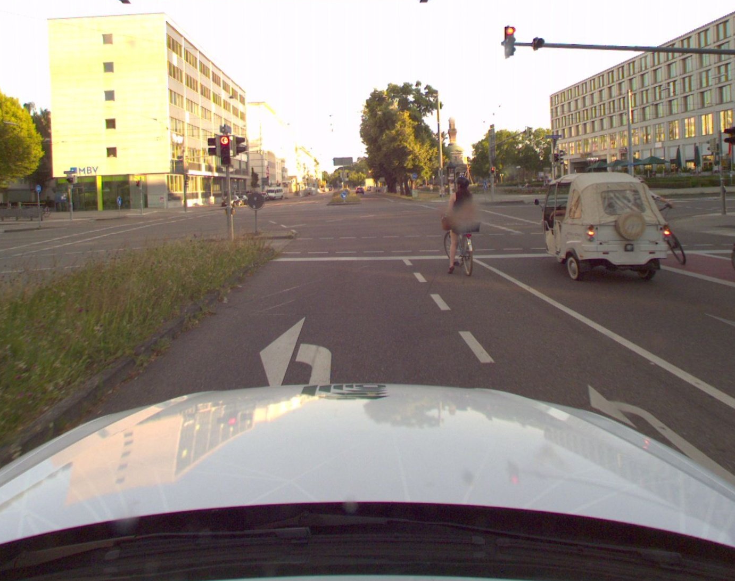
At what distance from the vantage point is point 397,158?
64.6m

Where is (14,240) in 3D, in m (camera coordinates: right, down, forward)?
(-15.33, -2.06, 21.47)

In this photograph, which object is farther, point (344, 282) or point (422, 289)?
point (344, 282)

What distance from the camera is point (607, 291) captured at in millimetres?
7931

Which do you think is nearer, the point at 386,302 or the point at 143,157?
the point at 386,302

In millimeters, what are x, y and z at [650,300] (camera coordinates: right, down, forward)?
(3666, 86, 7152)

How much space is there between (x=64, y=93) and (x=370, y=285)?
207 ft

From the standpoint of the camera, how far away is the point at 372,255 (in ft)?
40.0

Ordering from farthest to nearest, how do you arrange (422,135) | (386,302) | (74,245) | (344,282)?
(422,135)
(74,245)
(344,282)
(386,302)

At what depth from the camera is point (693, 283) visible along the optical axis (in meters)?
8.35

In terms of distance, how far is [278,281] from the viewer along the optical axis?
8636mm

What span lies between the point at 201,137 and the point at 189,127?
5.34 meters

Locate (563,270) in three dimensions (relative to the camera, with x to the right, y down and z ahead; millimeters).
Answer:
(3499, -401, 9671)

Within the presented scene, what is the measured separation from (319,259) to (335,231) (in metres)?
7.52

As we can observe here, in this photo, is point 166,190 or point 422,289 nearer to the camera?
point 422,289

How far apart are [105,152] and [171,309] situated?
198 ft

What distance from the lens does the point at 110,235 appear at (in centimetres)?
2204

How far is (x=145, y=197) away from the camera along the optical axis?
5796 centimetres

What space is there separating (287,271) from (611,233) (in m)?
5.51

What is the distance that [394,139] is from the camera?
2562 inches

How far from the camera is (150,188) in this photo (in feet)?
191

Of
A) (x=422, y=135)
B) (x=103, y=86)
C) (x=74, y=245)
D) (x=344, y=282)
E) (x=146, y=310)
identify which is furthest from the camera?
(x=422, y=135)

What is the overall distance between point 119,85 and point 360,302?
60.8 m
